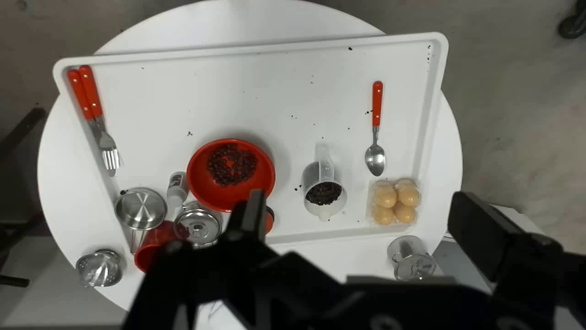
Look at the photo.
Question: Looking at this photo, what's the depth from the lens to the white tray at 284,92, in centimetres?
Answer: 61.2 cm

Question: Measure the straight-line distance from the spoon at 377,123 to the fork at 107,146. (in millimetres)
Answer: 514 mm

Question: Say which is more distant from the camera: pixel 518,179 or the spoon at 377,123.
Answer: Pixel 518,179

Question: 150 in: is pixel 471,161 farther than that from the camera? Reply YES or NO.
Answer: NO

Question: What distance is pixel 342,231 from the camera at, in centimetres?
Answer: 79.9 cm

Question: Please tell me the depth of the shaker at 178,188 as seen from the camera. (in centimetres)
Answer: 64.6 cm

